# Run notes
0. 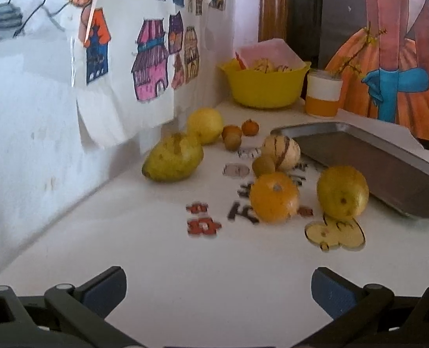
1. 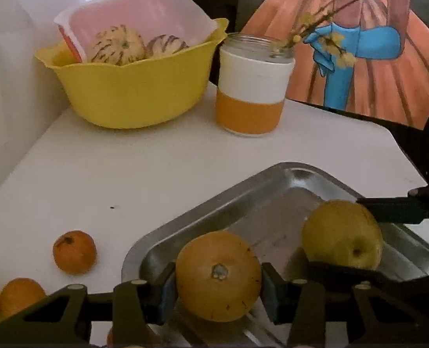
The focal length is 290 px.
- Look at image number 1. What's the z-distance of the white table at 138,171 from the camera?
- Depth: 10.2 inches.
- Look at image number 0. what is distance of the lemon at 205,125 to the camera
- Close to 16.5 inches.
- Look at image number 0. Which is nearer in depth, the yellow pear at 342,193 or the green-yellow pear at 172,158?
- The yellow pear is the nearer one.
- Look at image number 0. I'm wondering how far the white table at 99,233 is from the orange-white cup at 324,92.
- About 21.3 inches, straight-line.
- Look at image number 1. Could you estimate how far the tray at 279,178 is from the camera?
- 9.9 inches or so.
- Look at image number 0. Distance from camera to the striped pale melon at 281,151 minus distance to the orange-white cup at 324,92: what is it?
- Just about -9.7 inches.
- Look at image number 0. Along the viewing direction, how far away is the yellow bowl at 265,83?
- Around 22.8 inches.
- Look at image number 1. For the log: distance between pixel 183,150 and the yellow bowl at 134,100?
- Straight line: 2.8 inches.
